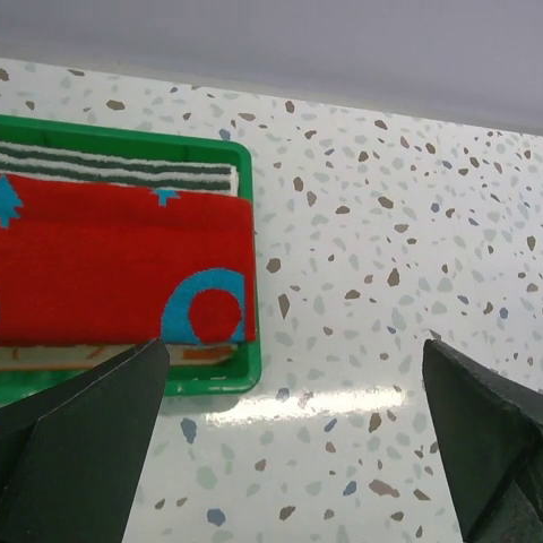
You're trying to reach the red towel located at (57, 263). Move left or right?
left

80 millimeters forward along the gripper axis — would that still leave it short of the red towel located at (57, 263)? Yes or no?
yes

